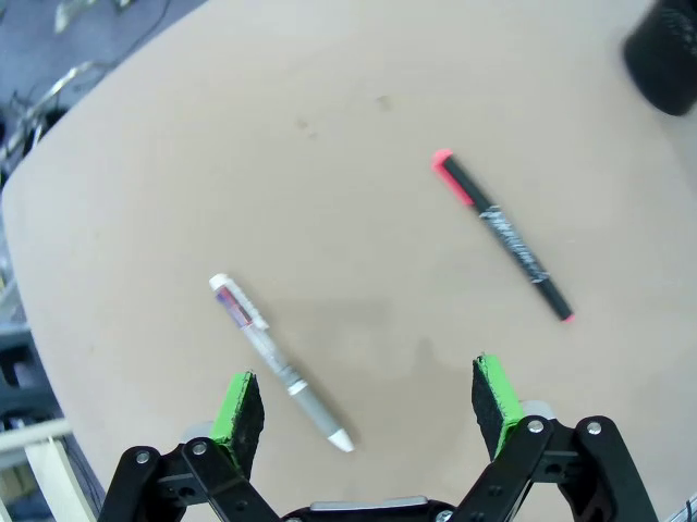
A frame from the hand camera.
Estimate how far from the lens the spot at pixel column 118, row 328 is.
roughly 10.8 in
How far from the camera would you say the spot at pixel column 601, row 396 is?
roughly 8.6 in
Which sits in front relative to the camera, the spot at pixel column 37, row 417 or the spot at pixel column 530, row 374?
the spot at pixel column 530, row 374
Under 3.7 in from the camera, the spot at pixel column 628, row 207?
no
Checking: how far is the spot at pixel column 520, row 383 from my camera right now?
roughly 9.0 in
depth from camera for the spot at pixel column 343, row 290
roughly 9.8 in
